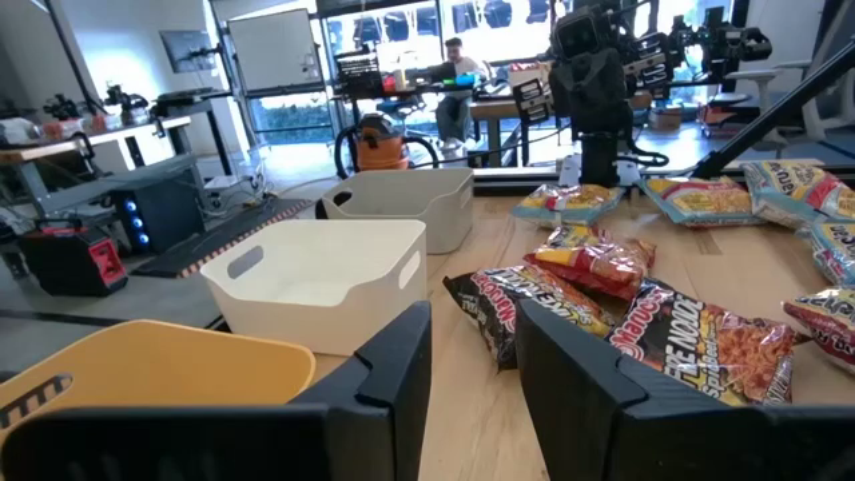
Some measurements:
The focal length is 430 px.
How far is it from the fingertips to the white bin near (318, 279)?
a) 36 inches b) 17 inches c) 75 inches d) 156 inches
=> b
